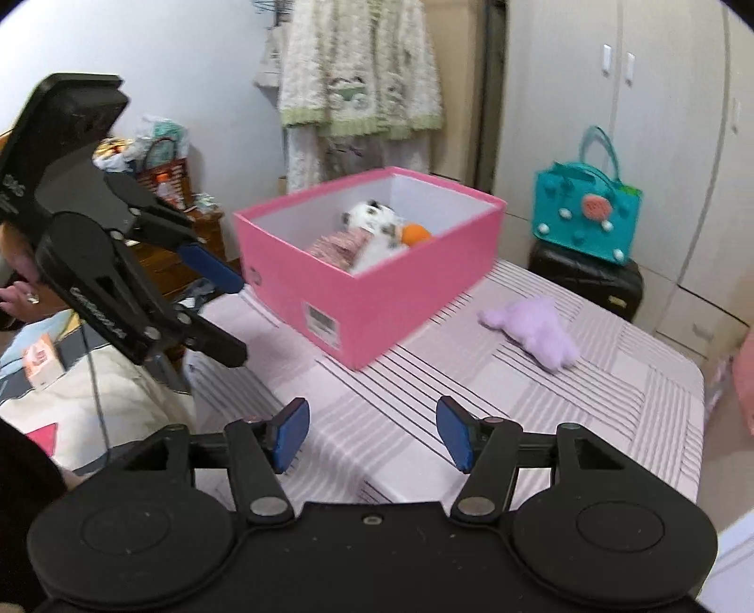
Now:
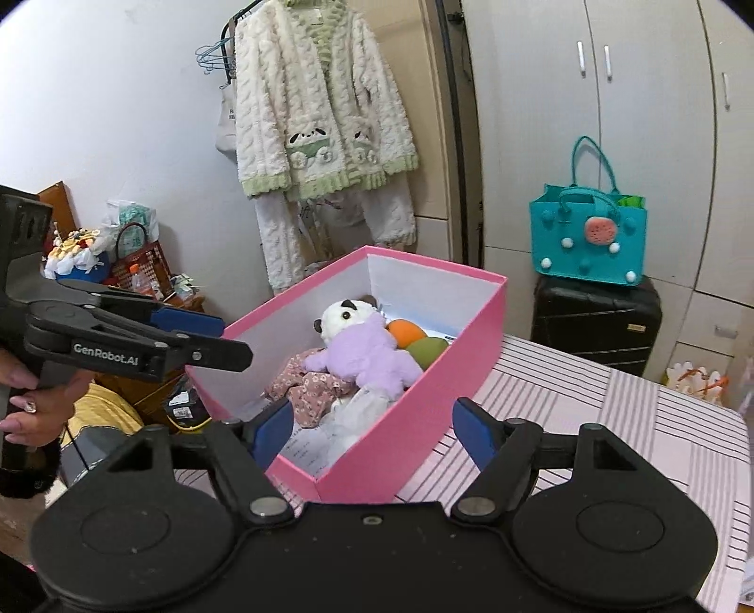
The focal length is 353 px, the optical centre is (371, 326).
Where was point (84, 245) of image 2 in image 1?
[116, 151]
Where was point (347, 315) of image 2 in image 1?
[372, 211]
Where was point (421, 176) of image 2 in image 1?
[443, 137]
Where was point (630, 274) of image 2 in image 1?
[618, 252]
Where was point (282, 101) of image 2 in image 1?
[330, 47]
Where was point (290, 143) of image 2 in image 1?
[330, 85]
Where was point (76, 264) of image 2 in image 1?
[106, 166]
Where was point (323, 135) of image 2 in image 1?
[361, 83]
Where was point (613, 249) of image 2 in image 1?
[606, 227]
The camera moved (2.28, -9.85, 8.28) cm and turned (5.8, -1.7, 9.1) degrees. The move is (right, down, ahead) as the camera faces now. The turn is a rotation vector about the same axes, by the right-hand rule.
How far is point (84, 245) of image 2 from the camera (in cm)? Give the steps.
In image 1: (116, 151)
Lens distortion: too large to triangulate
Depth by eye ≈ 82.1 cm
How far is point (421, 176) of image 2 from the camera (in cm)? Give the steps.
In image 1: (443, 137)
Lens distortion: too large to triangulate
Depth by eye ≈ 117.6 cm
